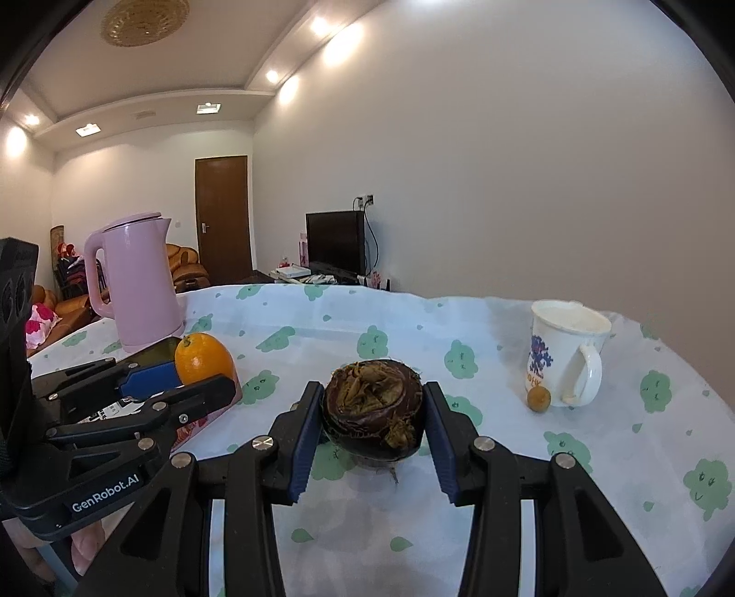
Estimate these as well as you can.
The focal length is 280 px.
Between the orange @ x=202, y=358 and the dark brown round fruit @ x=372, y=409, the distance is 4 inches.
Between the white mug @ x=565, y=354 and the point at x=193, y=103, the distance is 175 inches.
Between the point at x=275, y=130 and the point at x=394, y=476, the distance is 153 inches.
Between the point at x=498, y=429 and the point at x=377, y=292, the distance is 11 inches.
